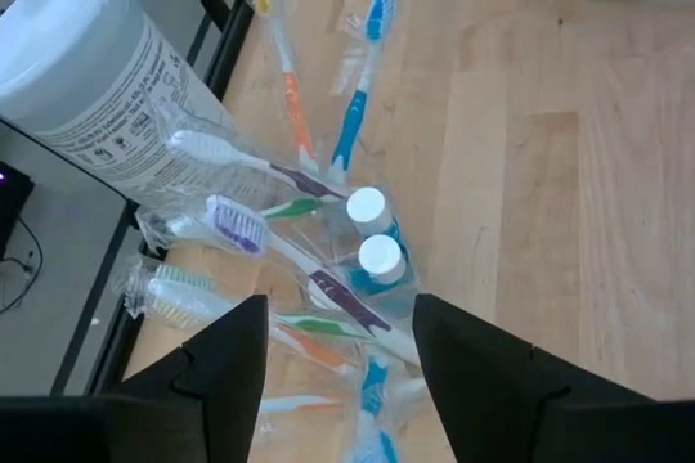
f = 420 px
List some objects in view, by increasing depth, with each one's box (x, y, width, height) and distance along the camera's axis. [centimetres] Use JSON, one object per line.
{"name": "small white-capped bottle", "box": [358, 234, 49, 52], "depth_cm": 21.9}
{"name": "green toothbrush", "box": [273, 314, 100, 27], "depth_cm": 22.0}
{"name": "small white-capped bottle", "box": [346, 186, 50, 51], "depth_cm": 23.5}

